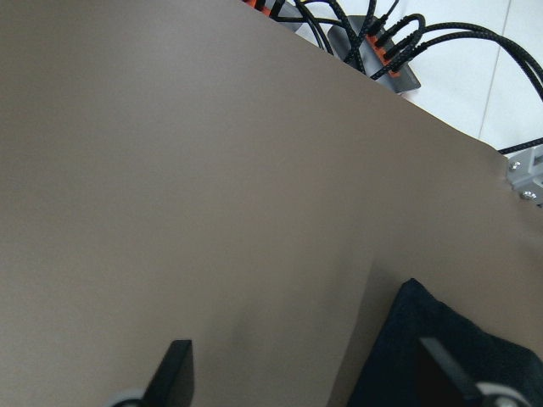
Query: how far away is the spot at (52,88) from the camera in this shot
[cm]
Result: About 24.1 cm.
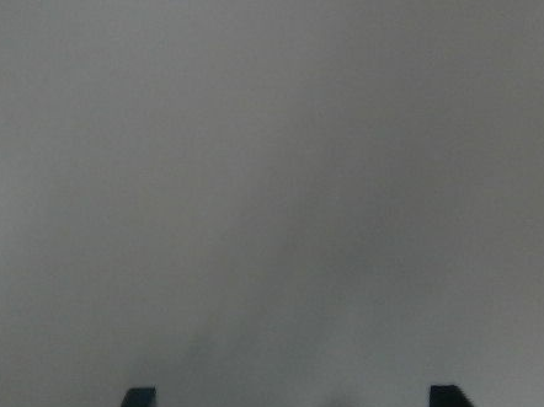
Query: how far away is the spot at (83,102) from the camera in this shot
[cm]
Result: About 25.1 cm.
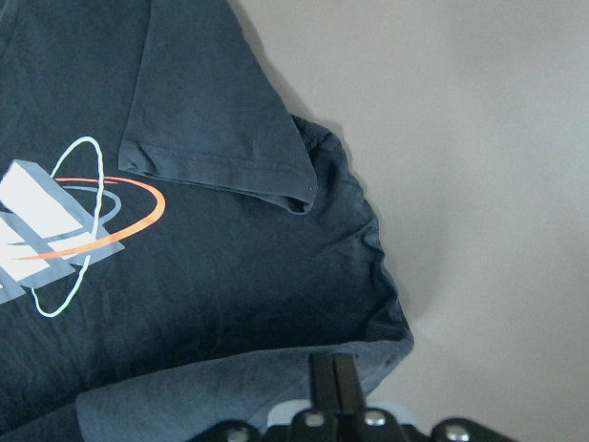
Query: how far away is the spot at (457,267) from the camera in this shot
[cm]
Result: About 34.8 cm.
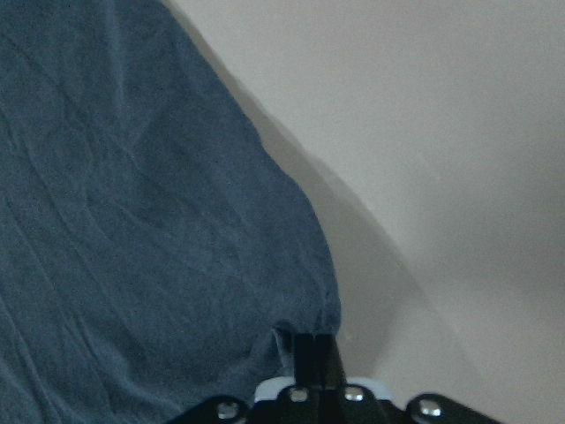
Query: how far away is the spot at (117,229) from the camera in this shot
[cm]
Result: About 23.7 cm.
